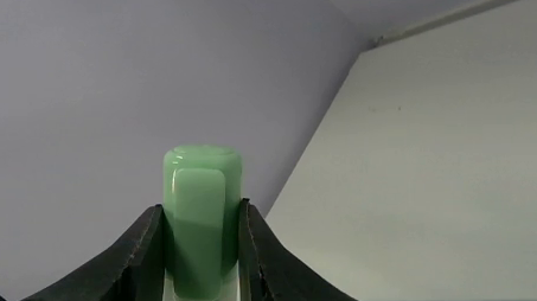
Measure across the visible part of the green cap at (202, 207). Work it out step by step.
Actual span ≈ 4.7 cm
Endpoints: (202, 145), (202, 300)
Apparent span = 300 − 145 = 155 px
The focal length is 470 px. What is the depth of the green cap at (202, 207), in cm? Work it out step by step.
Distance = focal length × actual span ÷ apparent span = 470 × 4.7 ÷ 155 = 14.3 cm
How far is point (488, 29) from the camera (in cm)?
52.0
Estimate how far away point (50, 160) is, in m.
0.65
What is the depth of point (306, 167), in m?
0.70
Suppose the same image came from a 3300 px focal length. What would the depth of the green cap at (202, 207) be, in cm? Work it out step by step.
Distance = focal length × actual span ÷ apparent span = 3300 × 4.7 ÷ 155 = 100.1 cm
